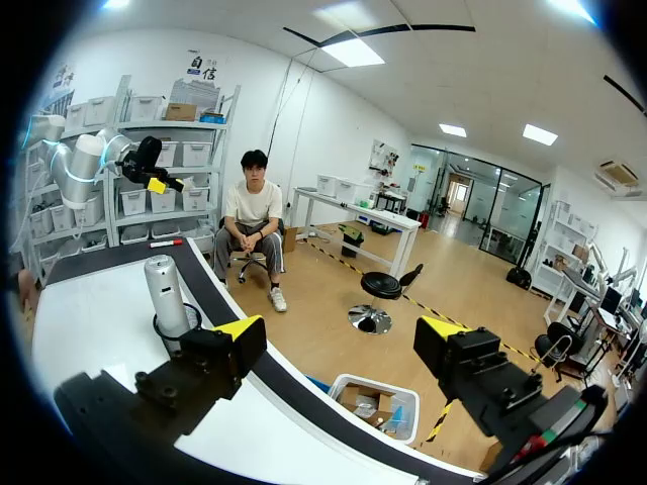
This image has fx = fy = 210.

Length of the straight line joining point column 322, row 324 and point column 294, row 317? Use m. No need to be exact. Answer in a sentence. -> Point column 294, row 317 lies at a distance from point column 322, row 324 of about 0.2 m.
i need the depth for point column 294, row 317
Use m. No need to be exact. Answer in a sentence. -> Judging by eye, point column 294, row 317 is 1.6 m from the camera.
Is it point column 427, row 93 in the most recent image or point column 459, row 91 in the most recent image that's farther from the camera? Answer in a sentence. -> Seen from the camera, of point column 427, row 93 in the most recent image and point column 459, row 91 in the most recent image the further one is point column 427, row 93 in the most recent image.
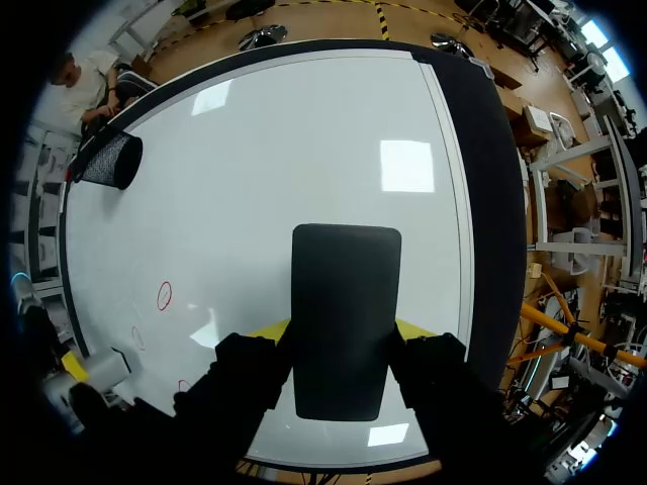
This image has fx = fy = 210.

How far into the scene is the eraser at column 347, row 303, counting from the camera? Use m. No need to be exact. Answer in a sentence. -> The eraser at column 347, row 303 lies at roughly 0.1 m from the camera.
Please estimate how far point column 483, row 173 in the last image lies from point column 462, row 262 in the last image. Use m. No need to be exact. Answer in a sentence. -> The distance separating point column 483, row 173 in the last image and point column 462, row 262 in the last image is roughly 0.1 m.
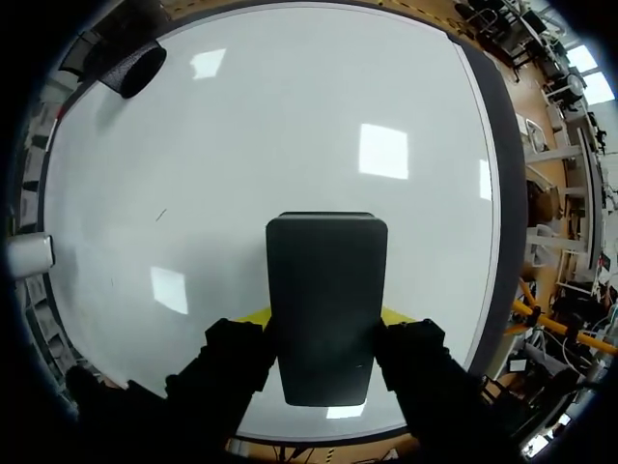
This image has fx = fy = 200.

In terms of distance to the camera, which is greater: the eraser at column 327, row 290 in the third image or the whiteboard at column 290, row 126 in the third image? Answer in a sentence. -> Of the pair the eraser at column 327, row 290 in the third image and the whiteboard at column 290, row 126 in the third image, the one farther out is the whiteboard.
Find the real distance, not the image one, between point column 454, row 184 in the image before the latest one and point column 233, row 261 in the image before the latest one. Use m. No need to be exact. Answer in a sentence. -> The segment joining point column 454, row 184 in the image before the latest one and point column 233, row 261 in the image before the latest one has a length of 0.2 m.
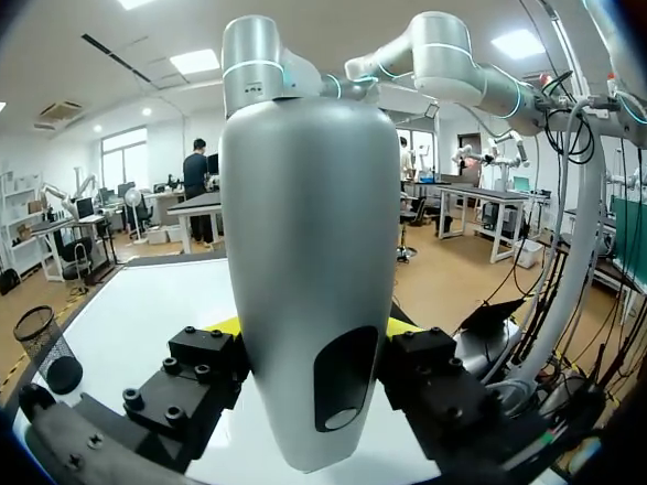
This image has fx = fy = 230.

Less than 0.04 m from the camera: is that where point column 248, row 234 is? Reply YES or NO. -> NO
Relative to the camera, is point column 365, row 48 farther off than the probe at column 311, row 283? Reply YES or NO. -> YES
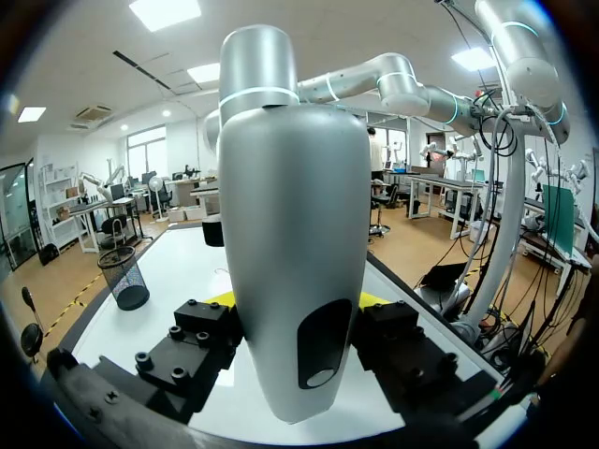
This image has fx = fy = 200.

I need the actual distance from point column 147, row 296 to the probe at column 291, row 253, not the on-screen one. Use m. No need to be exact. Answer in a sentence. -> The 3D distance between point column 147, row 296 and the probe at column 291, row 253 comes to 0.4 m.
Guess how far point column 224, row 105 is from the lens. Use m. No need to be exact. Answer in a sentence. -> The distance from the camera to point column 224, row 105 comes out to 0.2 m.
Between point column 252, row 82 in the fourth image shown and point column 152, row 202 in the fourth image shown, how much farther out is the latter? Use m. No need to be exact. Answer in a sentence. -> The depth of point column 152, row 202 in the fourth image shown minus the depth of point column 252, row 82 in the fourth image shown comes out to 3.7 m.
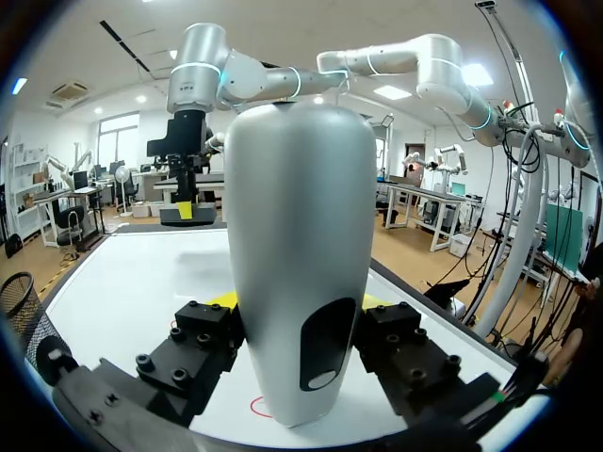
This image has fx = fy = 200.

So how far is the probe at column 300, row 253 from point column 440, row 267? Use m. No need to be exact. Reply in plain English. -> Straight-line distance, the probe at column 300, row 253 to point column 440, row 267: 2.5 m.
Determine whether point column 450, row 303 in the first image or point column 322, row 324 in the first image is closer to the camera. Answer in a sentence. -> Point column 450, row 303 in the first image and point column 322, row 324 in the first image differ in depth, and the closer of them is point column 322, row 324 in the first image.
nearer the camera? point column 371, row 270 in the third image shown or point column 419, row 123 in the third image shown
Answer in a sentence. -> Weighing point column 371, row 270 in the third image shown against point column 419, row 123 in the third image shown for camera distance, the nearer is point column 371, row 270 in the third image shown.
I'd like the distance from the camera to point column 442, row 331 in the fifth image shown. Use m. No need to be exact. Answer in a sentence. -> Relative to the camera, point column 442, row 331 in the fifth image shown sits at a depth of 0.2 m.
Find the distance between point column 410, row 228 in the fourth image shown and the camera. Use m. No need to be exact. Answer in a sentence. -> Point column 410, row 228 in the fourth image shown is at a depth of 3.7 m.
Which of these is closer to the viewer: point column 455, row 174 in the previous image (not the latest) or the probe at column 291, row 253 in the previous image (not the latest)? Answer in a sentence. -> Of point column 455, row 174 in the previous image (not the latest) and the probe at column 291, row 253 in the previous image (not the latest), the shallower in depth is the probe at column 291, row 253 in the previous image (not the latest).
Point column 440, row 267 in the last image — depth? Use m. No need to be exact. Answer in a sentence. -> Point column 440, row 267 in the last image has a depth from the camera of 1.8 m.
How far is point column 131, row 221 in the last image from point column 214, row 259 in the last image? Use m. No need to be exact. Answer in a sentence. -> Measured in 3D, the distance from point column 131, row 221 in the last image to point column 214, row 259 in the last image is 3.5 m.
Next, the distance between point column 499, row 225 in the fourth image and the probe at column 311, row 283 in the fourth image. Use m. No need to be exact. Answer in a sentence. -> The 3D distance between point column 499, row 225 in the fourth image and the probe at column 311, row 283 in the fourth image comes to 2.8 m.
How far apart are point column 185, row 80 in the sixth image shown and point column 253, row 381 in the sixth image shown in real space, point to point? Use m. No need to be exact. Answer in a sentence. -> The vector from point column 185, row 80 in the sixth image shown to point column 253, row 381 in the sixth image shown has a length of 0.4 m.
